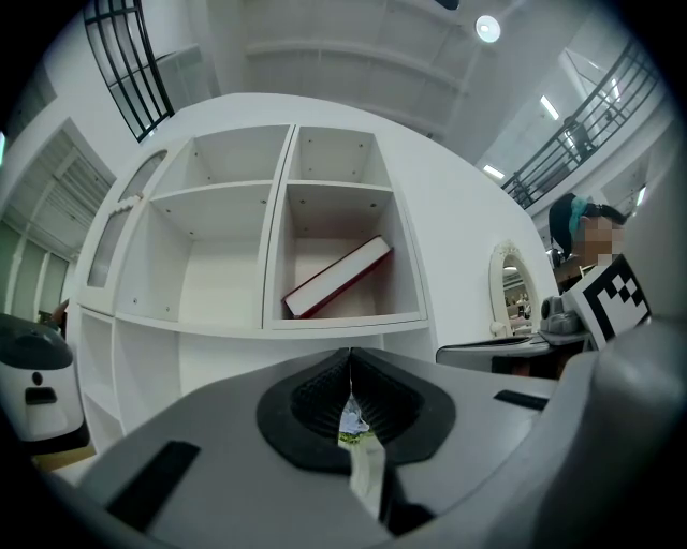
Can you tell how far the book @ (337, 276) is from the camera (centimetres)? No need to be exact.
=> Estimated at 33 centimetres.
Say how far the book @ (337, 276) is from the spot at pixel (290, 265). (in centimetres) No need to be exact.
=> Straight line: 15 centimetres.
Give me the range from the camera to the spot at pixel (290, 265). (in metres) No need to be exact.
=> Roughly 0.41 metres.
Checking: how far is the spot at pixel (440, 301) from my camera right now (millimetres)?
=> Looks like 557 millimetres.
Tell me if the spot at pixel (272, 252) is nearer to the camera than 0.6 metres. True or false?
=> True.
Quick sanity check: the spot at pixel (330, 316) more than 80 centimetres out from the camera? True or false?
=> False.
